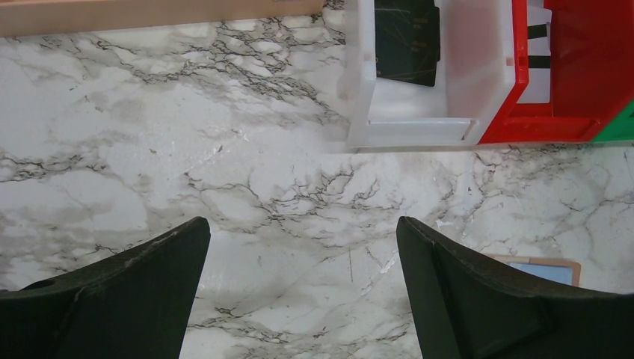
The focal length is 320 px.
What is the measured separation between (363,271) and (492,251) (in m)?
0.135

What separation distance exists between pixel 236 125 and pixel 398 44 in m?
0.169

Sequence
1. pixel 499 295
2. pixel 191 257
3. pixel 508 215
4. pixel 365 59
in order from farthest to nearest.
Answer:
pixel 508 215 > pixel 365 59 > pixel 191 257 > pixel 499 295

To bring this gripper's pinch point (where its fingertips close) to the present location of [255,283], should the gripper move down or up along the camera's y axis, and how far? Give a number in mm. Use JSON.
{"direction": "down", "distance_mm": 70}

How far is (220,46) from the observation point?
0.282 meters

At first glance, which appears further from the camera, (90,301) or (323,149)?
(323,149)

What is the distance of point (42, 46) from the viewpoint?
25.9 cm

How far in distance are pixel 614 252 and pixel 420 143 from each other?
0.266 meters

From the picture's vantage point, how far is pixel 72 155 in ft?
0.857

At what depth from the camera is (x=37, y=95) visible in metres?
0.257

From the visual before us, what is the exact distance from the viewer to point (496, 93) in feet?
0.813

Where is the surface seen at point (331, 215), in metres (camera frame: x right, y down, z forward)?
(0.010, 0.029, 0.297)

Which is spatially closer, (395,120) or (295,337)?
(395,120)

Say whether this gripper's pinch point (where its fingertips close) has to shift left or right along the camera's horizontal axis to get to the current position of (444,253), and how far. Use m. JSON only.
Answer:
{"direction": "right", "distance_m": 0.045}

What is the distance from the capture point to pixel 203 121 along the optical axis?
0.914 feet

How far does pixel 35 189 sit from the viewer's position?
0.256m

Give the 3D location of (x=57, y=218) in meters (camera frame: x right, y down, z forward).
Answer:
(-0.212, 0.029, 0.259)

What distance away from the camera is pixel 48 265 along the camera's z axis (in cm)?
25.7

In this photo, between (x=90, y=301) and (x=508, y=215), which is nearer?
(x=90, y=301)

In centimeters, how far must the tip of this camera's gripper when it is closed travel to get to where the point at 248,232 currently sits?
14.8

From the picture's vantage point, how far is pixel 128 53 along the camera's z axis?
0.883 ft

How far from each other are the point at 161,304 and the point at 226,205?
0.183 meters

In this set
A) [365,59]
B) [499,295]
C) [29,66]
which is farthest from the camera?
[29,66]

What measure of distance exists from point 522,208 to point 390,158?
0.151 metres

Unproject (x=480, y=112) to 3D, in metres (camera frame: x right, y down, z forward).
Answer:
(0.132, -0.058, 0.266)

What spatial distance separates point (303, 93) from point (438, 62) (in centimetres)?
13.6

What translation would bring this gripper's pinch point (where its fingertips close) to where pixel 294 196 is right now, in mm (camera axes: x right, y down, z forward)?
(-16, -7, 142)
